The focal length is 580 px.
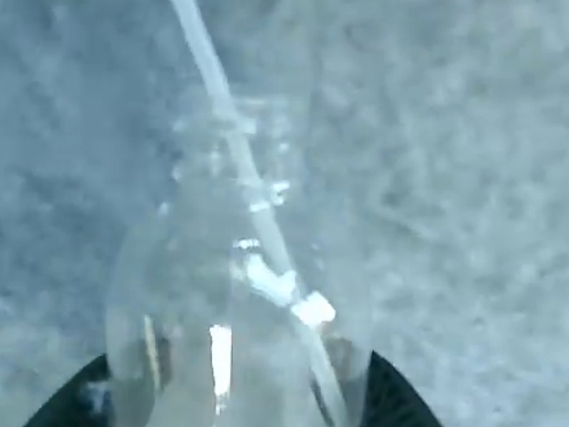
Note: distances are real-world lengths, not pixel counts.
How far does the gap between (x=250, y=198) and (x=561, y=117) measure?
7.9 centimetres

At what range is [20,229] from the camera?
0.112m

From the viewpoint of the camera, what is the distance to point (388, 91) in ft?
0.417

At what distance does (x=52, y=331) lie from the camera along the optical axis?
0.117 metres

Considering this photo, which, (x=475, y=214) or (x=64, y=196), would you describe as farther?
(x=475, y=214)

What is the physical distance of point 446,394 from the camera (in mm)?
146

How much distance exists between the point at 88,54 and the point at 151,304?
48 mm

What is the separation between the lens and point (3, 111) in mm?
107

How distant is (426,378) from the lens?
0.143 metres

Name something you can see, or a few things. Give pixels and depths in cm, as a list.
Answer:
- thin white dip tube (211, 61): 11.6 cm

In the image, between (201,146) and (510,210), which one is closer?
(201,146)

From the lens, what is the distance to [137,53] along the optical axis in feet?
0.367

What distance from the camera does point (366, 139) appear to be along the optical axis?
0.128m

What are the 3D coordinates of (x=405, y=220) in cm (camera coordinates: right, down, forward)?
(2.7, 0.2, 13.4)

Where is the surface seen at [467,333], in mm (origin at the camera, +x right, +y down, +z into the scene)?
(45, 29, 144)

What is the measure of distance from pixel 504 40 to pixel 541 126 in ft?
0.071

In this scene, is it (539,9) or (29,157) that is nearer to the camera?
(29,157)
